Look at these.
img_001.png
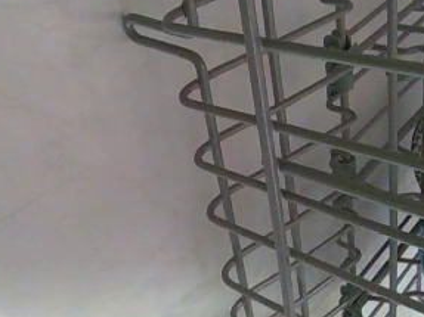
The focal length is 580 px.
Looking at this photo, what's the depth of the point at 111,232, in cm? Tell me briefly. Maybe 25.9 centimetres.
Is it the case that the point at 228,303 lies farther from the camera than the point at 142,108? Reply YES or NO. YES
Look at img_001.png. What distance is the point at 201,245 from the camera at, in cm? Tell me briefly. Somewhere near 31.2 centimetres.
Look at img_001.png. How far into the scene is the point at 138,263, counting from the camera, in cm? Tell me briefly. Close to 27.8 centimetres.
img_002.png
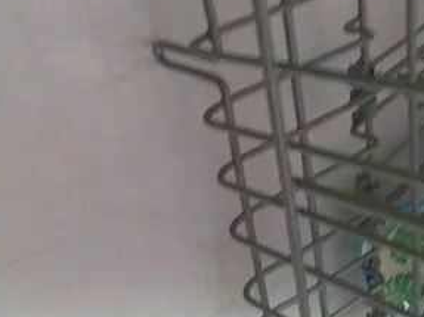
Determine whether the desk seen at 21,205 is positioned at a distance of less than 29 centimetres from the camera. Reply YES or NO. YES
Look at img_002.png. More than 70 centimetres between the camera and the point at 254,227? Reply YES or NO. NO
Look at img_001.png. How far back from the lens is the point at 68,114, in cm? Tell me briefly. 22.7 centimetres, roughly.
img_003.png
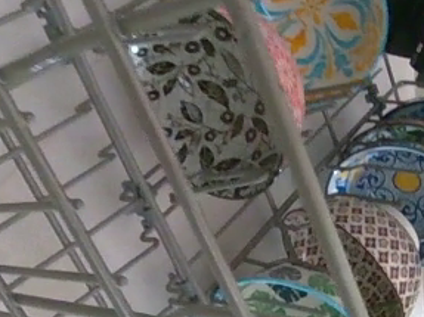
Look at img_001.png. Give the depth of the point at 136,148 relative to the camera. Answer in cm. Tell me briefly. Depth: 25.9 centimetres.
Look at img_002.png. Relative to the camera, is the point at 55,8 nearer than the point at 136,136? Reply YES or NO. YES
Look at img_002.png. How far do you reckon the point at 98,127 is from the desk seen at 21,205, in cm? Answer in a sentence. I get 4.5 centimetres.
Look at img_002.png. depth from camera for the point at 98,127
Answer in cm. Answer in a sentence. Its depth is about 24.3 centimetres.
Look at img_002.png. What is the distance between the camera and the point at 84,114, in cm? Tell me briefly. 23.7 centimetres.
